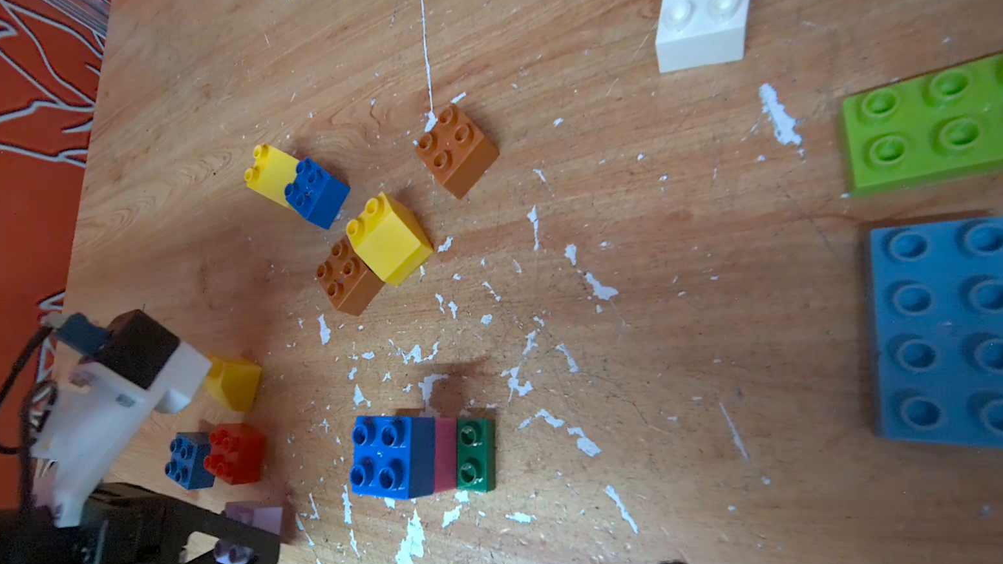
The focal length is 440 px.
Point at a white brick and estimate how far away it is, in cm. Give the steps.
Location: (704, 17)
Opposite edges: (661, 11), (746, 22)
Size in pixels = sqrt((746 - 661)^2 + (22 - 11)^2) = 86 px
Actual size: about 3.2 cm
Distance = focal length * actual size / size in pixels = 440 * 3.2 / 86 = 16.4 cm
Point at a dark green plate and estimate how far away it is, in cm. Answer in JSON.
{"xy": [474, 455], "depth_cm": 20.9}
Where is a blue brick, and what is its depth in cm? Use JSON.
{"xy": [388, 455], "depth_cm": 18.7}
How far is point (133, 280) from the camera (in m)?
0.458
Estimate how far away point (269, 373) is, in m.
0.317
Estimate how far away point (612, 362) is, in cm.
19.1
